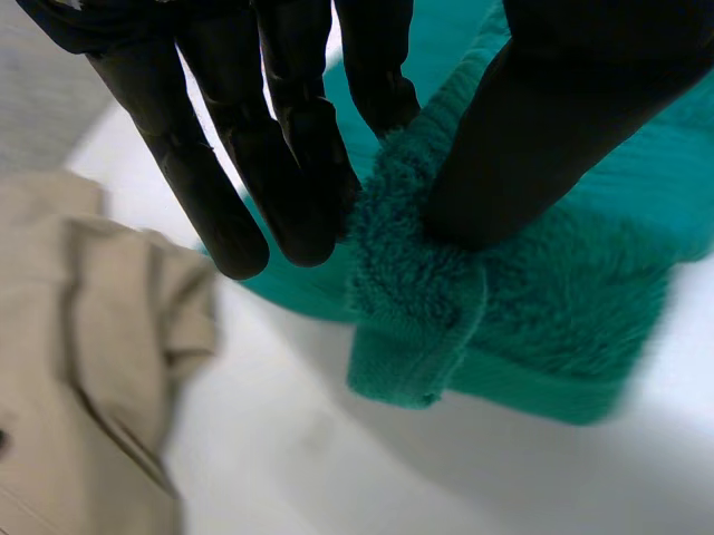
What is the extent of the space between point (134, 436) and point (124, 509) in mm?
35

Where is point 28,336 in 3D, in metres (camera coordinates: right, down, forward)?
(-0.161, 0.032, 0.212)

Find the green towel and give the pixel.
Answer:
(514, 312)

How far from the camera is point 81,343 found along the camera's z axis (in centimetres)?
22.2

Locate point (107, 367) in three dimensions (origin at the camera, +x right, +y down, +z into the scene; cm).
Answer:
(-12.8, 4.9, 22.2)

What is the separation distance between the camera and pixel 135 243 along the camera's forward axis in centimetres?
24.9

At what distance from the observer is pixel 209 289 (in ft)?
0.78

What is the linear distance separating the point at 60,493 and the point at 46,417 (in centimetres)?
3.4

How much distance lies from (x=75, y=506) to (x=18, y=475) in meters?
0.03

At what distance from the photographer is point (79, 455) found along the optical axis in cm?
18.9

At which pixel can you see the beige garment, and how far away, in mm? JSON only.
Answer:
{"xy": [77, 358], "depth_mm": 217}

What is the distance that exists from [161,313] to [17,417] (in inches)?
3.03

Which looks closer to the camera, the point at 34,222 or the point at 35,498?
the point at 35,498

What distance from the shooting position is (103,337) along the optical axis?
0.23m

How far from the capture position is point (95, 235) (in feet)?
0.81

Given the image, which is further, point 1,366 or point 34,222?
point 34,222

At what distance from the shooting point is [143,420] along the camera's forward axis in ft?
0.71

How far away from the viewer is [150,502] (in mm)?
196
